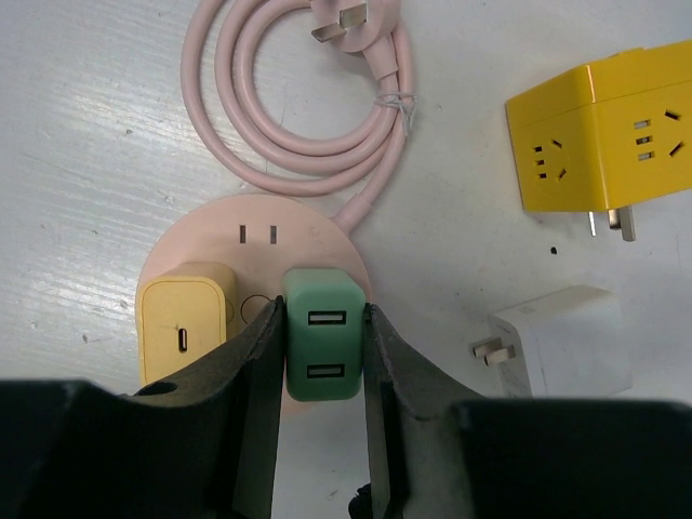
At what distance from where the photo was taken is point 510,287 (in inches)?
8.99

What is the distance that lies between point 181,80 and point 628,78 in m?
0.186

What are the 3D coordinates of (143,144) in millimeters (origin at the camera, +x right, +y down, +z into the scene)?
(-92, -54, 192)

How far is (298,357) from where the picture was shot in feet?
0.451

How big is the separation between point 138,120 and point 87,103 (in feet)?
0.075

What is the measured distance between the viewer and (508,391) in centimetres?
22.8

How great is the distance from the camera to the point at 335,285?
0.452ft

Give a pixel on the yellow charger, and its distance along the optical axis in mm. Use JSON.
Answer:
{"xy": [185, 325], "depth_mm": 131}

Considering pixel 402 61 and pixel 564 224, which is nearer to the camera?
pixel 402 61

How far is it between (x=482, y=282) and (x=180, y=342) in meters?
0.157

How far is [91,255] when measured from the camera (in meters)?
0.194

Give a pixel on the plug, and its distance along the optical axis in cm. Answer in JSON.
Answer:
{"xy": [321, 350], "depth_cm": 13.8}

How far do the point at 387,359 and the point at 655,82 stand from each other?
0.528ft

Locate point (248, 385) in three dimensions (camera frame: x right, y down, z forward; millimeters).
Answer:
(-19, 24, 81)

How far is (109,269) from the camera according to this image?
196 mm

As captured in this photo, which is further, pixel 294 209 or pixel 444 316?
pixel 444 316

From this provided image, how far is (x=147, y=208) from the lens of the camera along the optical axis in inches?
7.70

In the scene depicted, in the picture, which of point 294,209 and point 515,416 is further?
point 294,209

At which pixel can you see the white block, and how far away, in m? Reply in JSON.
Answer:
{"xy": [562, 341], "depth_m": 0.202}

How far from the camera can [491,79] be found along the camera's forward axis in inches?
8.41
